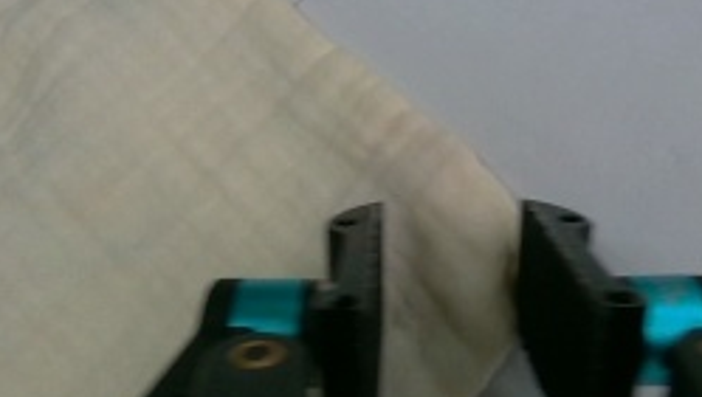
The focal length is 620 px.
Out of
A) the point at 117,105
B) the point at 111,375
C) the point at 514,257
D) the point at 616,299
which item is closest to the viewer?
the point at 616,299

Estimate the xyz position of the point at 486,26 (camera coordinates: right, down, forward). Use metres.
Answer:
(0.030, -0.038, 0.136)

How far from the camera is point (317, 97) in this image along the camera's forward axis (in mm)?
136

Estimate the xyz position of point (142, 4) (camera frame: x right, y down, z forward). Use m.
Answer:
(-0.051, -0.048, 0.156)

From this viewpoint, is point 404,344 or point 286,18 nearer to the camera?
point 404,344

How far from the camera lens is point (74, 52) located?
153mm

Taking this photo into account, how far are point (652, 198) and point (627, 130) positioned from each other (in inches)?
0.60

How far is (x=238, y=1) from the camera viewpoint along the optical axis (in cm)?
15.2

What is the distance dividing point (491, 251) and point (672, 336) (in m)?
0.032

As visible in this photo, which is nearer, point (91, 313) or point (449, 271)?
point (449, 271)

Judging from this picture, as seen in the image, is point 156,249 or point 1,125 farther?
point 1,125

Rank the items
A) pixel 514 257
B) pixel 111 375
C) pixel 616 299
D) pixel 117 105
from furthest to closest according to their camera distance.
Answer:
pixel 117 105 > pixel 111 375 > pixel 514 257 > pixel 616 299

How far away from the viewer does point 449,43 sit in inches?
5.36

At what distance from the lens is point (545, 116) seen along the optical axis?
12.4 cm

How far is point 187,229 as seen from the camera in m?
0.127

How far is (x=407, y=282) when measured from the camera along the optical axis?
97 millimetres

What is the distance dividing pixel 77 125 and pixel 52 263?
0.033 metres

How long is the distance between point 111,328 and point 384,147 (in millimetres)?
65

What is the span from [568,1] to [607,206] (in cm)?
5.0

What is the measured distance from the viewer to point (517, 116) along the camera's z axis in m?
0.125

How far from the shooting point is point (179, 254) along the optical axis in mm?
125

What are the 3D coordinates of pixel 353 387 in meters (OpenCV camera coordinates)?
(0.000, 0.022, 0.071)

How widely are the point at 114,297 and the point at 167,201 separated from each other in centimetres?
2.2
